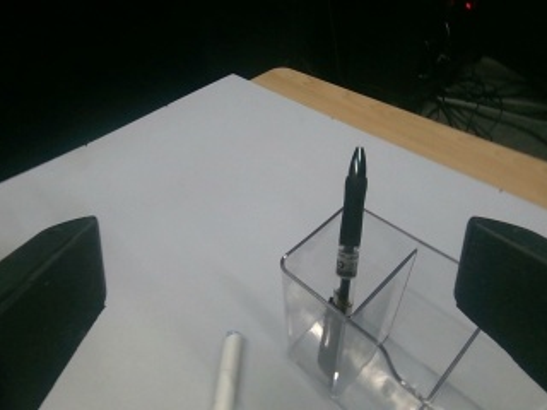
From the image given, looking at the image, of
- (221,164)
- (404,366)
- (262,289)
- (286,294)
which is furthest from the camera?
(221,164)

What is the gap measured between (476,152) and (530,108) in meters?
1.663

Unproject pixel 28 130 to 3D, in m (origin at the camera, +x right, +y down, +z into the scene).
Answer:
(-0.415, -0.126, 0.590)

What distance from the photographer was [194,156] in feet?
1.419

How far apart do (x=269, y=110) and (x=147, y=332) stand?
33.2 cm

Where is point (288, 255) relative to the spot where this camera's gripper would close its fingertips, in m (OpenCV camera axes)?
(0.009, 0.020, 0.081)

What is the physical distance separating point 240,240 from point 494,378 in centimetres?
20.6

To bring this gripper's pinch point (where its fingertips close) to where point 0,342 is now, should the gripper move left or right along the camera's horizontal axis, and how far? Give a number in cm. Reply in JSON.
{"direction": "left", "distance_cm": 3.9}

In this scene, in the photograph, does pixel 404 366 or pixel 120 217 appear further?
pixel 120 217

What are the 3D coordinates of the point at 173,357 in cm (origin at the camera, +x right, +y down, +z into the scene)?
(-7.1, 10.9, 25.9)

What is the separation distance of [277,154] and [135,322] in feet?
0.783

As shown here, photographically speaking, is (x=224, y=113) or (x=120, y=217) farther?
(x=224, y=113)

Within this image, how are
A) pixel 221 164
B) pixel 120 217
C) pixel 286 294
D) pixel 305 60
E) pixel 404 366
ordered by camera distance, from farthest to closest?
pixel 305 60
pixel 221 164
pixel 120 217
pixel 404 366
pixel 286 294

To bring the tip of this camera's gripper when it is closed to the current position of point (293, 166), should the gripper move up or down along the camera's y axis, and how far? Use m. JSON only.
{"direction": "up", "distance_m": 0.049}

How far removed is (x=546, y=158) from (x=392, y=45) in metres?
0.735

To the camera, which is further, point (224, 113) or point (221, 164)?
point (224, 113)

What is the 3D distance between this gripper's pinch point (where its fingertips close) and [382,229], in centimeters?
11.5

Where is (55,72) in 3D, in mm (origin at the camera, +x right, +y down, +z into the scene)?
(-367, -224, 592)

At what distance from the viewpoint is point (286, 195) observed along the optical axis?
37.8 cm

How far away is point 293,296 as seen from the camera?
0.647 feet

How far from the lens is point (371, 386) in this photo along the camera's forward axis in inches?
7.31

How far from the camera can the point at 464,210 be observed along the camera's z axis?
1.161 ft

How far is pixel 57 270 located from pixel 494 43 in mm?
2140

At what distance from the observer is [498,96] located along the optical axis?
5.990 feet

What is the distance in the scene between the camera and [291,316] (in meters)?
0.216

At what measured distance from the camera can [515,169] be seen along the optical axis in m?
0.418

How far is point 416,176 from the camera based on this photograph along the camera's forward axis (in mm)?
391
